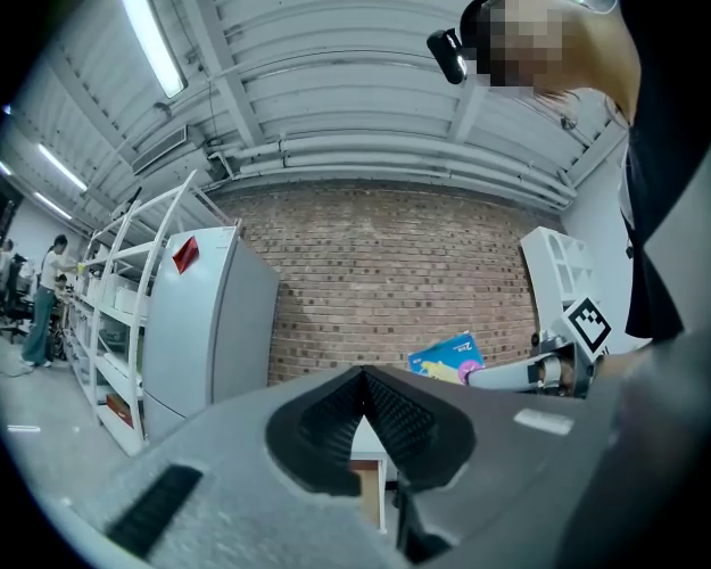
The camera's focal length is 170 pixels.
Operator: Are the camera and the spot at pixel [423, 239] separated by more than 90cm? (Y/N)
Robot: Y
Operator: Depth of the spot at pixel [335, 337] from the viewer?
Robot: 108.8cm
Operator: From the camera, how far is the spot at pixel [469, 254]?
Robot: 124.7cm
